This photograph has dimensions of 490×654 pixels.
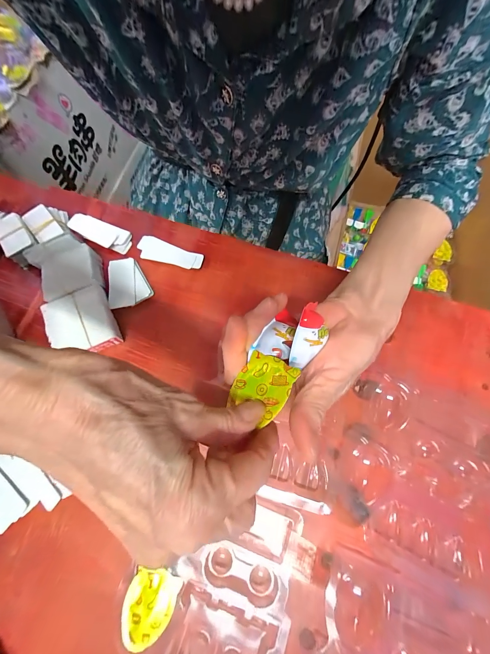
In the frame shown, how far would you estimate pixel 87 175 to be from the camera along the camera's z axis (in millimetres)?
726

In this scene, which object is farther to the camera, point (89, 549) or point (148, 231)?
point (148, 231)

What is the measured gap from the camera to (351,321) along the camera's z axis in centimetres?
18.1

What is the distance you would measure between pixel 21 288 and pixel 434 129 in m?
0.448

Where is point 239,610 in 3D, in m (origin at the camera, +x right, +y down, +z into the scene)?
(-0.005, 0.230, 0.214)

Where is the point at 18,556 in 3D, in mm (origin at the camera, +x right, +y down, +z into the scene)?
(-205, 207, 239)

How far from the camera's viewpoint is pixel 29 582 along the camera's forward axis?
23.2 cm

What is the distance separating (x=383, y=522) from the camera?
23.4 cm

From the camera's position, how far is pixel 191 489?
92mm

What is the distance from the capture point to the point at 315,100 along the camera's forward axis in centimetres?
20.4

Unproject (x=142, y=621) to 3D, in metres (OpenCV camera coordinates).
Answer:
(-0.080, 0.229, 0.206)

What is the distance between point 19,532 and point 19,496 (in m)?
0.030

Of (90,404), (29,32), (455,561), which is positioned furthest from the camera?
(29,32)

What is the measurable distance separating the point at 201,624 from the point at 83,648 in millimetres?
99

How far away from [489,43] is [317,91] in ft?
0.337

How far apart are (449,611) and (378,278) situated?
27.7cm

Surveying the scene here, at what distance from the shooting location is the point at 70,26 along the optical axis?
0.537 feet

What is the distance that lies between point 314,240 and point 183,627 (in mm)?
439

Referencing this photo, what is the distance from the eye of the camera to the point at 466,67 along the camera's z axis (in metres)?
0.174

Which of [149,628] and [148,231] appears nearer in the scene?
[149,628]

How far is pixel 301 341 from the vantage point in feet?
0.539

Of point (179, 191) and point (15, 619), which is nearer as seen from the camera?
point (15, 619)

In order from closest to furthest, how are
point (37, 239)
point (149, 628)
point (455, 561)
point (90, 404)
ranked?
point (90, 404)
point (149, 628)
point (455, 561)
point (37, 239)
